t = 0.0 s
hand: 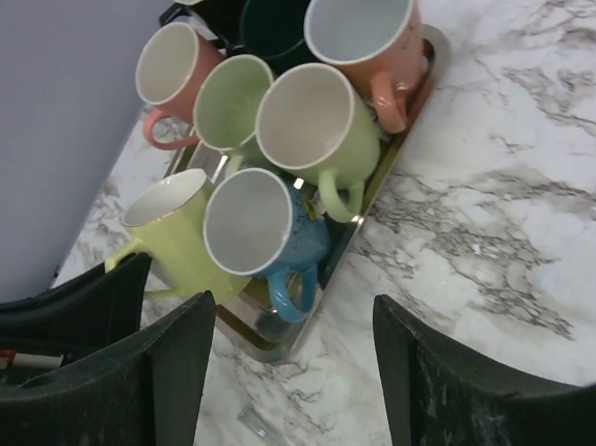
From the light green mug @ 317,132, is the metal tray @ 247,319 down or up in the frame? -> down
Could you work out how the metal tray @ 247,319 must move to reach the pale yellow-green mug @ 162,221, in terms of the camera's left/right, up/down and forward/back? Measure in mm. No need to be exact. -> 50mm left, 94mm up, 106mm back
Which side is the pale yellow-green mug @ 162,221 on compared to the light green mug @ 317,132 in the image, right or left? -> left
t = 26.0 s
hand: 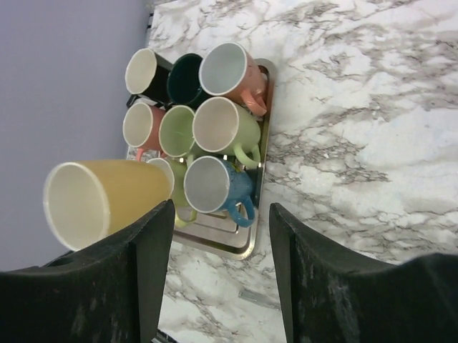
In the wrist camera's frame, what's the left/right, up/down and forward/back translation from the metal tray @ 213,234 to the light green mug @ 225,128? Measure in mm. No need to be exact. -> 22mm right, 185mm up, 59mm back
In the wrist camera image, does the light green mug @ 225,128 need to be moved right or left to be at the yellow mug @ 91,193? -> left
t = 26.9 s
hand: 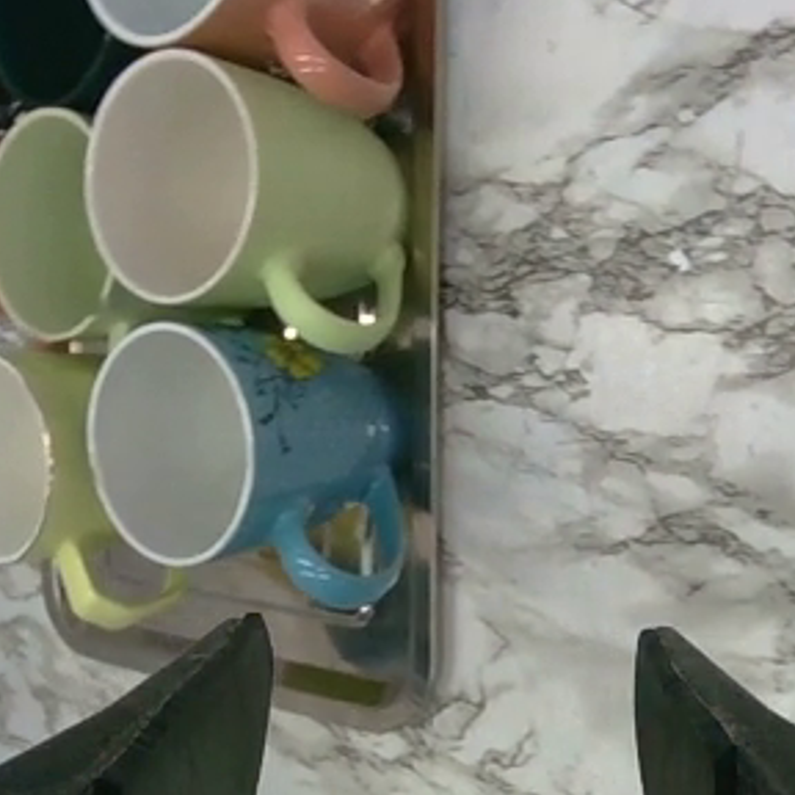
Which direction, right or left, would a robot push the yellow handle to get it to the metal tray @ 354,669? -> right
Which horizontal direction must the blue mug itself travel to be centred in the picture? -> right
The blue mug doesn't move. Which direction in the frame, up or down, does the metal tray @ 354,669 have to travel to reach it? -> up
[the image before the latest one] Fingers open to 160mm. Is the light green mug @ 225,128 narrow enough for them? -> yes
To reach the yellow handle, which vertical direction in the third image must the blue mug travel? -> down
